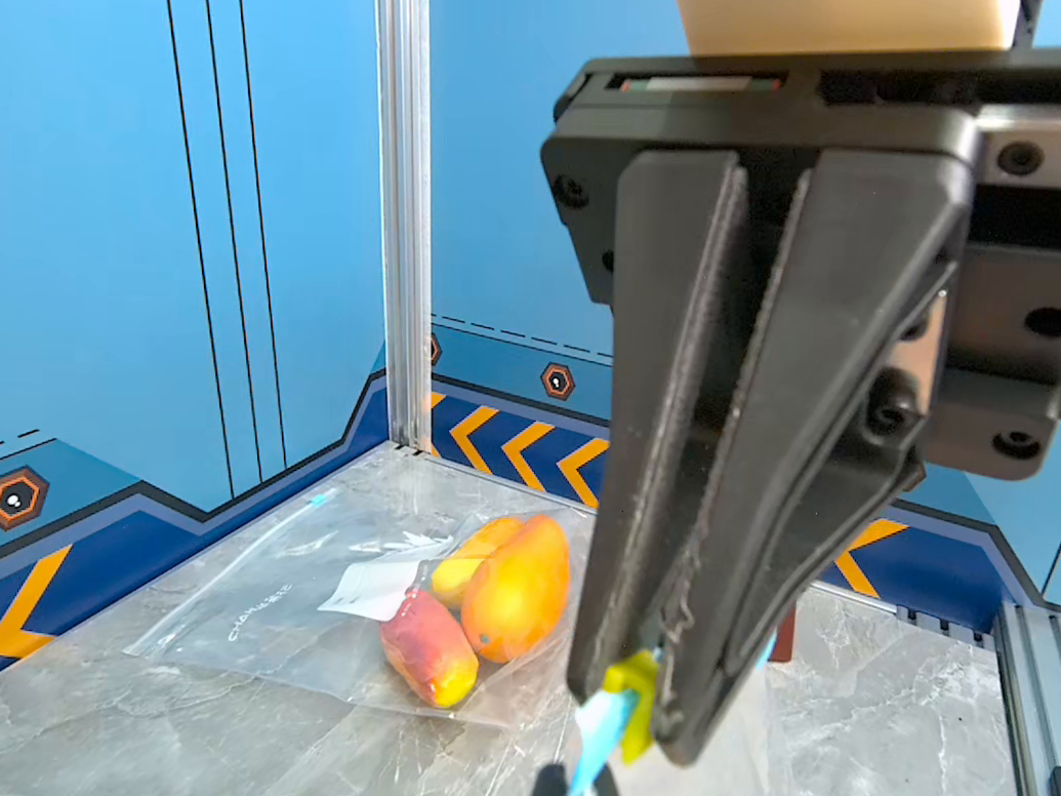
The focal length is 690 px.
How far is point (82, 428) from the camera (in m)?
0.57
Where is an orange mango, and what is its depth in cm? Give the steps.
Position in the image: (514, 601)
Opposite edges: (468, 639), (567, 551)
Size in pixels = √((567 − 468)² + (639 − 551)²) = 132 px
Actual size ≈ 11.3 cm
Distance from the camera = focal length × actual size ÷ size in pixels = 690 × 11.3 ÷ 132 = 59.1 cm
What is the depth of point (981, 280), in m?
0.12
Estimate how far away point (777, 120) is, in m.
0.11
